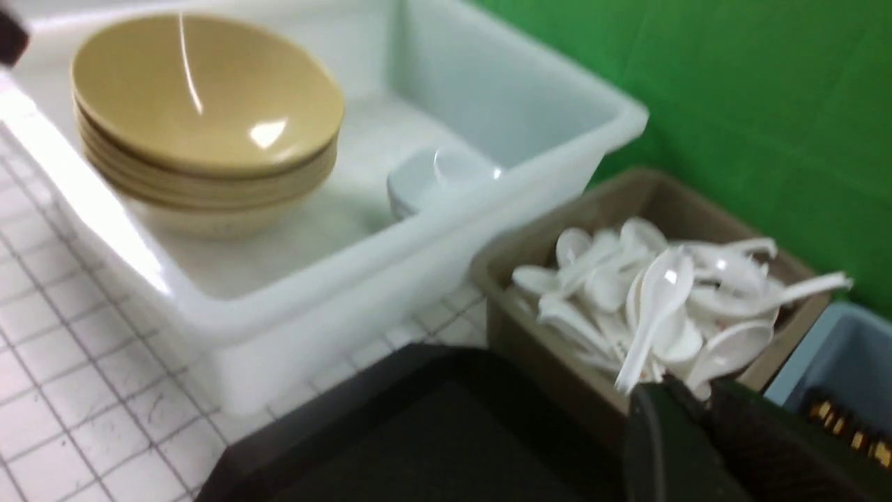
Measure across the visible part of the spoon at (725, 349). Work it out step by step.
Real size ≈ 3.3 cm
Endpoints: (715, 337), (741, 369)
Size in pixels = √((741 − 715)² + (369 − 337)²) = 41 px
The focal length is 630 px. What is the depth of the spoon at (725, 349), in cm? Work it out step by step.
Depth = focal length × real size ÷ size in pixels = 630 × 3.3 ÷ 41 = 50.7 cm
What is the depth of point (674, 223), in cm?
69.7
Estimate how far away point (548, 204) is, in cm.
63.4
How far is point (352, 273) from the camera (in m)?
0.416
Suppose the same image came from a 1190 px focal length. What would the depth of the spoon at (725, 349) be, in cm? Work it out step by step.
Depth = focal length × real size ÷ size in pixels = 1190 × 3.3 ÷ 41 = 95.8 cm
